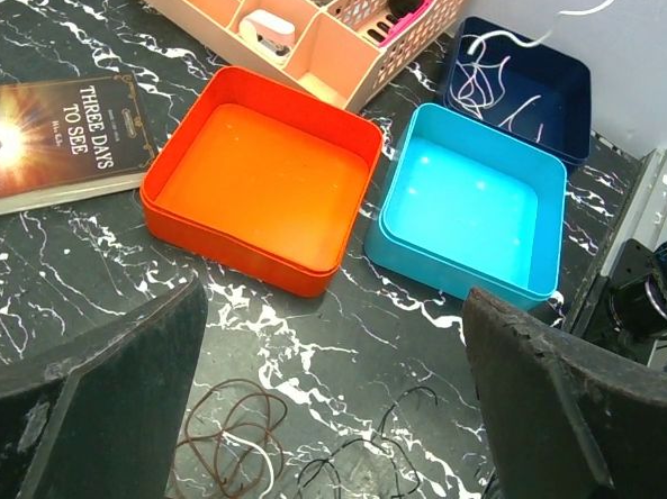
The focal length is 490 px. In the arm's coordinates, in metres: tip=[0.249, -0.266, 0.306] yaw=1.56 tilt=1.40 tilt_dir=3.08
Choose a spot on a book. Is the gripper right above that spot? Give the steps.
Book: at (26, 145)
Where the gripper would land: (247, 423)
Gap right in the picture: about -0.226 m
Gap up in the picture: about 0.236 m
Picture right, in the arm's axes = (cos(yaw), sin(yaw)) = (cos(1.56), sin(1.56)) = (0.011, 1.000)
Picture up, in the arm's axes = (-sin(yaw), cos(yaw)) = (-1.000, 0.011)
Move = gap right * picture right + gap up * picture up = -0.226 * (0.011, 1.000) + 0.236 * (-1.000, 0.011) = (-0.238, -0.223) m
New position = tip + move = (0.249, -0.266) + (-0.238, -0.223) = (0.011, -0.489) m
Distance to move = sqrt((-0.238)^2 + (-0.223)^2) = 0.326 m
Lined up (within 0.02 m)? 0.326 >= 0.02, so no
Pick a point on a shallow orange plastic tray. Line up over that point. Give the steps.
Shallow orange plastic tray: at (258, 175)
Where the gripper would land: (247, 423)
Gap right in the picture: about -0.010 m (measured parallel to the ground, though from here the point appears right of the landing spot)
Gap up in the picture: about 0.243 m
Picture right, in the arm's axes = (cos(yaw), sin(yaw)) = (cos(1.56), sin(1.56)) = (0.011, 1.000)
Picture up, in the arm's axes = (-sin(yaw), cos(yaw)) = (-1.000, 0.011)
Move = gap right * picture right + gap up * picture up = -0.010 * (0.011, 1.000) + 0.243 * (-1.000, 0.011) = (-0.243, -0.007) m
New position = tip + move = (0.249, -0.266) + (-0.243, -0.007) = (0.006, -0.273) m
Distance to move = sqrt((-0.243)^2 + (-0.007)^2) = 0.243 m
Lined up before the move (within 0.02 m)? 0.243 >= 0.02, so no
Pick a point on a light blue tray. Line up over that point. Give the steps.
Light blue tray: at (463, 234)
Where the gripper would land: (247, 423)
Gap right in the picture: about 0.218 m
Gap up in the picture: about 0.204 m
Picture right, in the arm's axes = (cos(yaw), sin(yaw)) = (cos(1.56), sin(1.56)) = (0.011, 1.000)
Picture up, in the arm's axes = (-sin(yaw), cos(yaw)) = (-1.000, 0.011)
Move = gap right * picture right + gap up * picture up = 0.218 * (0.011, 1.000) + 0.204 * (-1.000, 0.011) = (-0.202, 0.220) m
New position = tip + move = (0.249, -0.266) + (-0.202, 0.220) = (0.047, -0.046) m
Distance to move = sqrt((-0.202)^2 + 0.220^2) = 0.299 m
Lined up before the move (within 0.02 m)? 0.299 >= 0.02, so no
